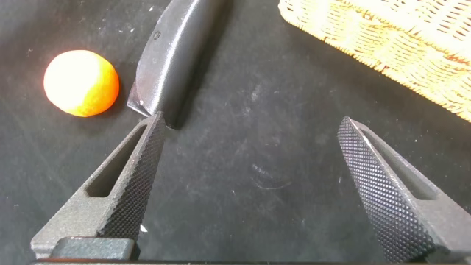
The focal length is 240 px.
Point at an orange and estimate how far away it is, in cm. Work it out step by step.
Location: (81, 76)
Endpoints: (67, 112), (96, 54)
Apparent size = sqrt((96 - 67)^2 + (112 - 54)^2) = 65 px
True size ≈ 7.3 cm
Depth = focal length * true size / apparent size = 240 * 7.3 / 65 = 27.0 cm
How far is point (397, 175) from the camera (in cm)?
8.9
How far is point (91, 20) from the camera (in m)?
0.334
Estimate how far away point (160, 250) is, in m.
0.239
